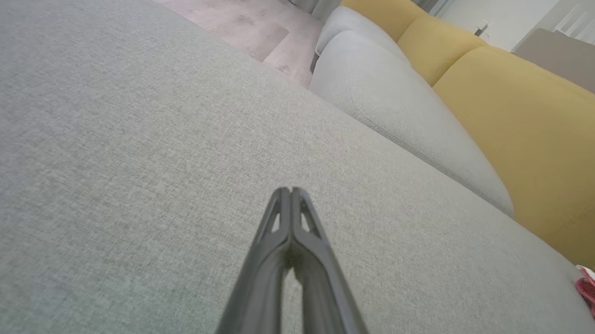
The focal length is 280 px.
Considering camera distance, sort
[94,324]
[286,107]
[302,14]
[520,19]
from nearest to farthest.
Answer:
[94,324], [286,107], [520,19], [302,14]

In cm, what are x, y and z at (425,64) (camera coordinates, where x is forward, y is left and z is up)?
(176.4, -79.0, 63.5)

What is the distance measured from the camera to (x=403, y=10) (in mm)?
2422

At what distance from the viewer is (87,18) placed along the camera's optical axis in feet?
0.833

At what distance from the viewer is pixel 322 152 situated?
0.277 metres

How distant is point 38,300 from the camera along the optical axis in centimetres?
10.3

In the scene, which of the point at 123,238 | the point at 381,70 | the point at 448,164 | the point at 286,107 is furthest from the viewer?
the point at 381,70

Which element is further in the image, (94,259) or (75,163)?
(75,163)

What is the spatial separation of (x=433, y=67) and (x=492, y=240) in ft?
5.157

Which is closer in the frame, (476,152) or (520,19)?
(476,152)

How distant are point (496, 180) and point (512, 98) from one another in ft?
1.482

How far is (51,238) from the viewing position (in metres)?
0.118

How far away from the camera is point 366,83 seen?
739 millimetres

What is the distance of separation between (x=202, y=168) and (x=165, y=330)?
9.9 centimetres

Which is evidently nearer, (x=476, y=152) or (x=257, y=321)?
(x=257, y=321)

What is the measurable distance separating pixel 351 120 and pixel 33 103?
1.131ft

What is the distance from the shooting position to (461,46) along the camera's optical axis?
5.047 feet

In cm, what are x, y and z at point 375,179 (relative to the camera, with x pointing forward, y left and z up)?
(29.3, -8.1, -1.3)

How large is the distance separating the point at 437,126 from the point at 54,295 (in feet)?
2.639

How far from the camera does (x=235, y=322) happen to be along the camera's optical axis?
0.185 feet

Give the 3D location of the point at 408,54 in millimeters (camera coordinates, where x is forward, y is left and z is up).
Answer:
(2107, -820, 834)

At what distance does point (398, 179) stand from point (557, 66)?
1535mm

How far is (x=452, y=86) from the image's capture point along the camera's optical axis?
4.624 ft
